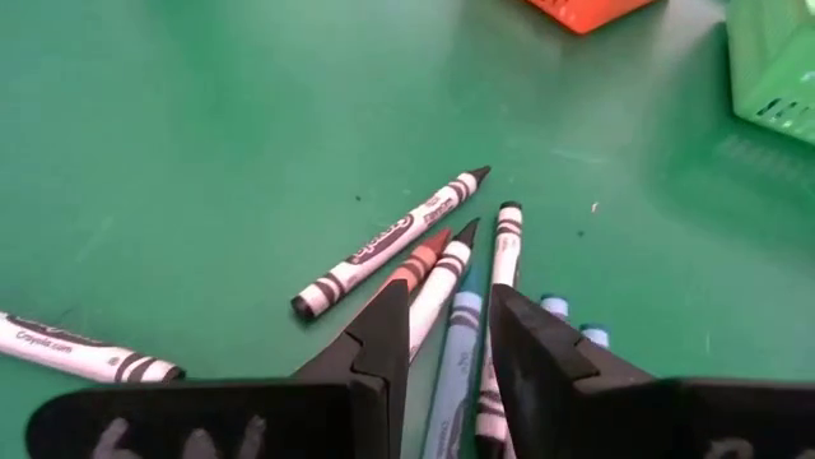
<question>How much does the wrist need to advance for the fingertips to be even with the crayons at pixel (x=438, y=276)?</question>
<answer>26 mm</answer>
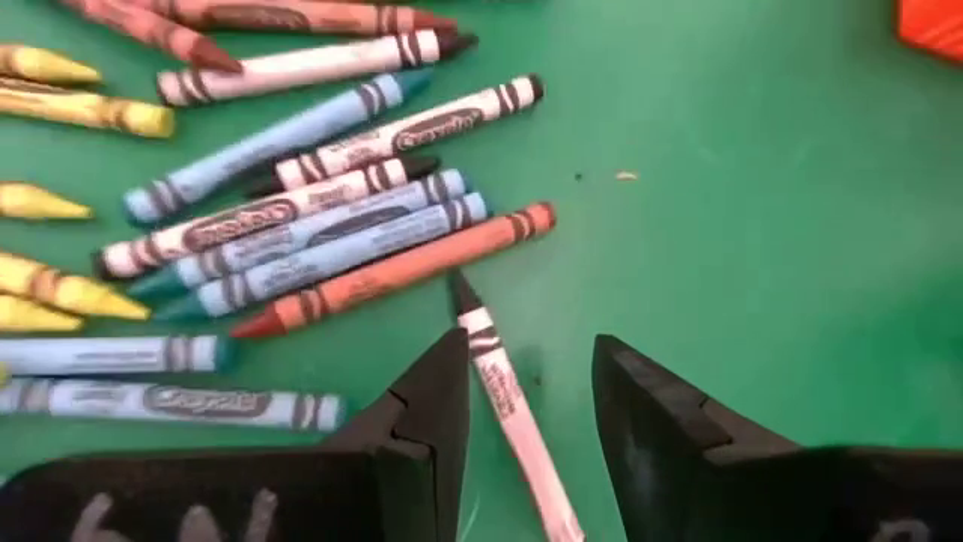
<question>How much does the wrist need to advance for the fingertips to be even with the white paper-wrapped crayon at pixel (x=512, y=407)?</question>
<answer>14 mm</answer>
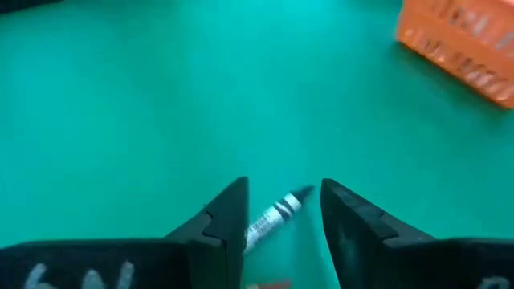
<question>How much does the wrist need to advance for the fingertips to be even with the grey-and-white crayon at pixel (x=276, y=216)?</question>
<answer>6 mm</answer>
